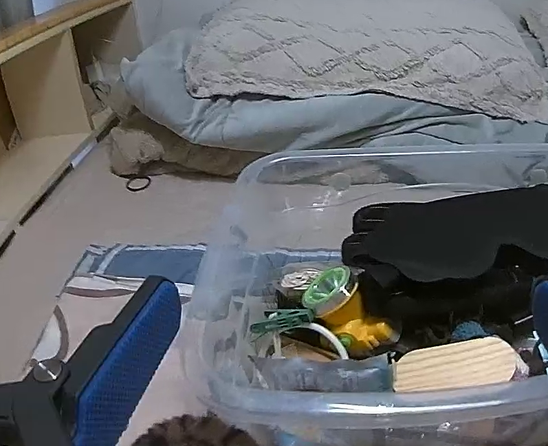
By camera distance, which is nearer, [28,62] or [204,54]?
[204,54]

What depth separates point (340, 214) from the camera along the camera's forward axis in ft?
1.39

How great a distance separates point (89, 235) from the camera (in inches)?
26.09

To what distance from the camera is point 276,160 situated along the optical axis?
1.322 ft

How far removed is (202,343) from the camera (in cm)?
25.7

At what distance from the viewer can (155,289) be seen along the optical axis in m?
0.11

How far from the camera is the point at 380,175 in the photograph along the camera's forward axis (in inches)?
15.77

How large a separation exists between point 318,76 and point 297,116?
0.290 feet

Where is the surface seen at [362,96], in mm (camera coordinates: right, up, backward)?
(145, 210, -672)

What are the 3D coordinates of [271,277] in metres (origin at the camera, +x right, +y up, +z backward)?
(-0.003, -0.053, -0.407)

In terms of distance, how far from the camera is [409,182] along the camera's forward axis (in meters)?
0.40

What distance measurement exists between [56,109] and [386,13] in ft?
2.57

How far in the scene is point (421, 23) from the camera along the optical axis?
0.71 metres

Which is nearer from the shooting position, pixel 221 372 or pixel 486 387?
pixel 486 387

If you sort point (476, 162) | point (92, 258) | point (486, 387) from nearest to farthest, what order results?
point (486, 387), point (476, 162), point (92, 258)

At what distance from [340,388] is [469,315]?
4.99 inches

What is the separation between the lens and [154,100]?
68.7 centimetres

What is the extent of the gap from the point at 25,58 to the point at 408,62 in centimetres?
85.4

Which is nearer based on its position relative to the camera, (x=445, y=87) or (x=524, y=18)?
(x=445, y=87)

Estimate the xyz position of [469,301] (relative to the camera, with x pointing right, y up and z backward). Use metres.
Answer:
(0.154, -0.067, -0.310)

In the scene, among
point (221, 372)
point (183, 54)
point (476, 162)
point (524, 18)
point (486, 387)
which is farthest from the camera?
point (524, 18)

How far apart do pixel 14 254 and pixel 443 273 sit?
25.91 inches

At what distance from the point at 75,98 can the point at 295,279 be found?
29.19 inches
